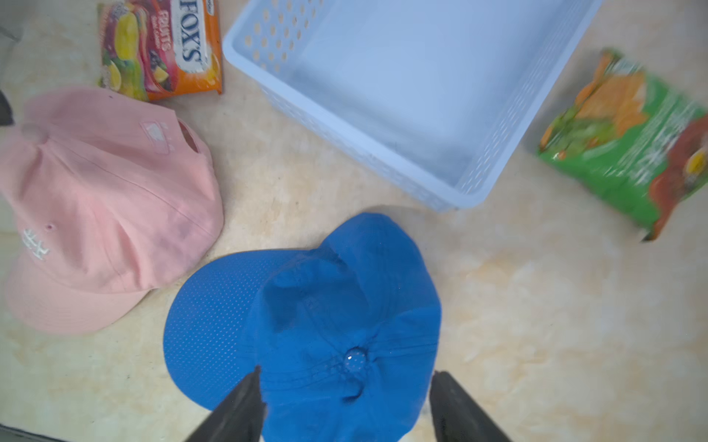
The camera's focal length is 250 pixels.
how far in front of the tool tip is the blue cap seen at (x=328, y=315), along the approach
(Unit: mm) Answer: 67 millimeters
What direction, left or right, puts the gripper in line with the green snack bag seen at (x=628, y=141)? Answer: right
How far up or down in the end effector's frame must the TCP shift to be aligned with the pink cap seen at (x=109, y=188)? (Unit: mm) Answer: up 31 millimeters
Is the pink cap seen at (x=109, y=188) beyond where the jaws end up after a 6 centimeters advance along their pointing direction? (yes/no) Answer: yes
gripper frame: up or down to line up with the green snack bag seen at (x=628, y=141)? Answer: up
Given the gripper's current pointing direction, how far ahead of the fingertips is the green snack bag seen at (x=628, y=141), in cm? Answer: 16.1 centimeters
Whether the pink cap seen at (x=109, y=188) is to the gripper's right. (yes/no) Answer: no
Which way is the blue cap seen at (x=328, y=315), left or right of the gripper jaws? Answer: left
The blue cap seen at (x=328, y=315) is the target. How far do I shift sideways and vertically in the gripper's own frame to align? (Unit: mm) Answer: left 15 millimeters, then down 34 millimeters
